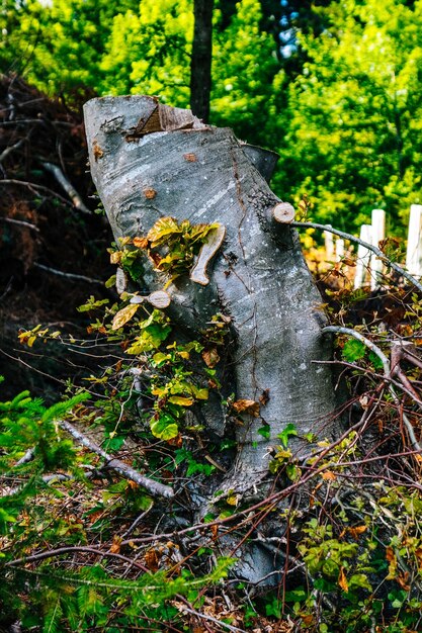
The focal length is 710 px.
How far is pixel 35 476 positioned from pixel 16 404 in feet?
0.87

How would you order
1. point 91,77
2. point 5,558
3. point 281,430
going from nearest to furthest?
point 5,558
point 281,430
point 91,77

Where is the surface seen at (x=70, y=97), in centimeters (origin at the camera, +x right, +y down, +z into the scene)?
(-174, -271, 882)

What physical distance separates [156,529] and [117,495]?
0.33 m

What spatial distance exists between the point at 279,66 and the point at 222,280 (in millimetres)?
11791

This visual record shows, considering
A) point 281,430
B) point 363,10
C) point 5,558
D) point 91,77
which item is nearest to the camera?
point 5,558

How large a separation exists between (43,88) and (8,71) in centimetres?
488

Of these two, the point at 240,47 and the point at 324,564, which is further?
the point at 240,47

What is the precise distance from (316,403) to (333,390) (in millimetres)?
129

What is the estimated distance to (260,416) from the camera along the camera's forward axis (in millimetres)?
3164

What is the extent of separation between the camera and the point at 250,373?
3.19 m

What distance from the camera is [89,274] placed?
7355 mm

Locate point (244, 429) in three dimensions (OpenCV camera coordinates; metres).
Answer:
(0.15, 0.51, 3.23)

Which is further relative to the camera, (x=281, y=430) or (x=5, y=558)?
(x=281, y=430)

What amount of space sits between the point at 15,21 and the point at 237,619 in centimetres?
1396

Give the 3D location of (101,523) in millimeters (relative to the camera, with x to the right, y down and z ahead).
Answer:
(-512, 970, 3342)

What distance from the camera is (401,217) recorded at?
1027cm

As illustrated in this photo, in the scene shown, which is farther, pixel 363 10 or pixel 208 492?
pixel 363 10

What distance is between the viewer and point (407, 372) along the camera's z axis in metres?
3.53

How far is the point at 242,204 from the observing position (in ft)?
10.7

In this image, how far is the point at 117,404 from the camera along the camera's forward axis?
3.80m

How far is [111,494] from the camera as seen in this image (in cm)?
336

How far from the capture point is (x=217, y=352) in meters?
3.21
